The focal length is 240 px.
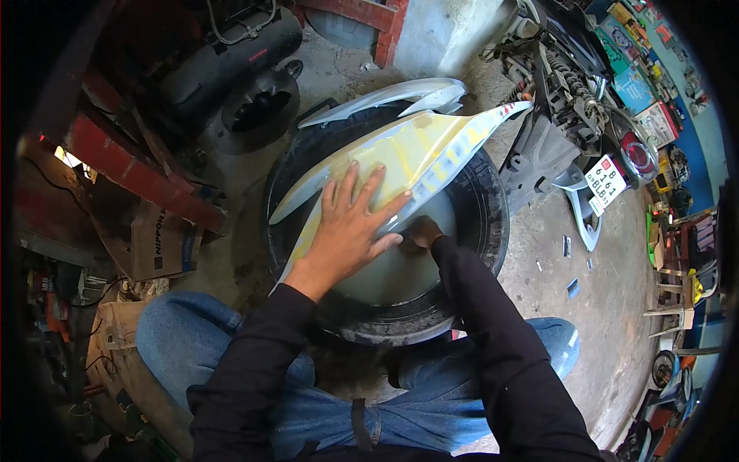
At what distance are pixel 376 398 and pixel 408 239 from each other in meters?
0.46

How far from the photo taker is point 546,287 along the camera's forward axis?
0.69m

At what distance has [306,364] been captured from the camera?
0.46 meters

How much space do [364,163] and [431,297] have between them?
1.009 feet

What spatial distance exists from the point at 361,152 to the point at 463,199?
0.29 metres

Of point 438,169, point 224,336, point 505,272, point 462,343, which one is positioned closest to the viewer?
point 224,336

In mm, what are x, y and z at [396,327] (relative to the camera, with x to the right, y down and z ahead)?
(42, 163, 412)

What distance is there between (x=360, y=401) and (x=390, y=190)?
0.36m

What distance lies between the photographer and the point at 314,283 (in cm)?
27.5

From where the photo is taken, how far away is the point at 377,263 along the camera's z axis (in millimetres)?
510

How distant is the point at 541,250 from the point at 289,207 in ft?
2.75

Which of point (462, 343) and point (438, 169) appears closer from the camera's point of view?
point (438, 169)

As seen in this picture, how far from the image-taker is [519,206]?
58.0cm

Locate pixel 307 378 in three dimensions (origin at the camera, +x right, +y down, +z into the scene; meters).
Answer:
(-0.147, 0.309, 0.444)

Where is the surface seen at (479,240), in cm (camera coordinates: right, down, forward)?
(22.7, 0.5, 47.6)

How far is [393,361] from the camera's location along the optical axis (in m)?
0.58

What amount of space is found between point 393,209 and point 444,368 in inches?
13.89

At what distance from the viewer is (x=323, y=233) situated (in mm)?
308

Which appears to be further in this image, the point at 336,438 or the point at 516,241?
the point at 516,241

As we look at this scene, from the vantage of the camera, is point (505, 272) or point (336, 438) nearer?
point (336, 438)

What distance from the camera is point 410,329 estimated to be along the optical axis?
1.315ft

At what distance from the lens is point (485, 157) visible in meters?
0.43

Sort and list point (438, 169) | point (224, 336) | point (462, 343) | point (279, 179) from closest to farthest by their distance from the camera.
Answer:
point (224, 336), point (438, 169), point (279, 179), point (462, 343)
